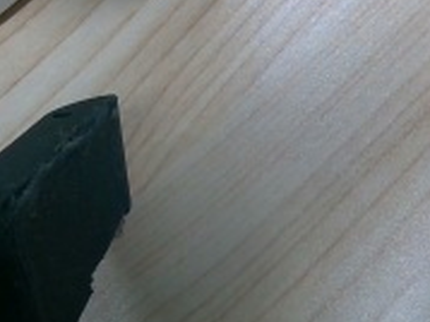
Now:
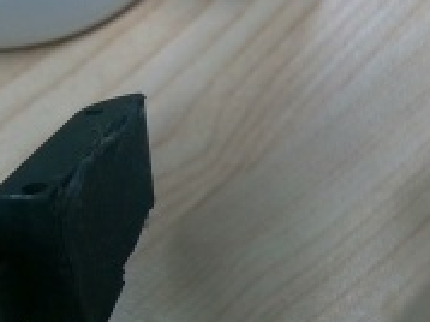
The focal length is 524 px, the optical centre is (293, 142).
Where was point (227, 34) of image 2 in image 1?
[116, 39]
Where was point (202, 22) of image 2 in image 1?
[89, 27]
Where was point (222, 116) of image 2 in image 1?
hidden
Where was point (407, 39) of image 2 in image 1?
[319, 30]
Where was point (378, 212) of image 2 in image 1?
[286, 231]
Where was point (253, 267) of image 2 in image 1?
[142, 306]
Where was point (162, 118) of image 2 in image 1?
hidden
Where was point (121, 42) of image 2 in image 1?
out of view
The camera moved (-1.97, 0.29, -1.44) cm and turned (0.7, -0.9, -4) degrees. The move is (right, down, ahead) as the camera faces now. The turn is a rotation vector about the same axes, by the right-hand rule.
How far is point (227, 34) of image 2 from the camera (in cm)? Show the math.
Match in image 1: (116, 39)
Lens distortion: small
With the camera's turn undone = (116, 39) rotated by (-0.7, 0.9, 4) degrees = (133, 34)
Disparity in x = 133 - 227 = -94 px
Pixels from centre = 133 - 293 = -160 px
Depth = (focal length * move right - pixels from centre * move ahead) / disparity = (524 * (-1.97) - (-160) * (-1.44)) / (-94) = (-1032.28 - 230.4) / (-94) = -1262.68 / (-94) = 13.4 cm
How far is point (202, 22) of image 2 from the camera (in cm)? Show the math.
Match in image 1: (89, 27)
Lens distortion: small
With the camera's turn undone = (89, 27) rotated by (-0.7, 0.9, 4) degrees = (107, 21)
Disparity in x = 107 - 202 = -95 px
Pixels from centre = 107 - 293 = -186 px
Depth = (focal length * move right - pixels from centre * move ahead) / disparity = (524 * (-1.97) - (-186) * (-1.44)) / (-95) = (-1032.28 - 267.84) / (-95) = -1300.12 / (-95) = 13.7 cm
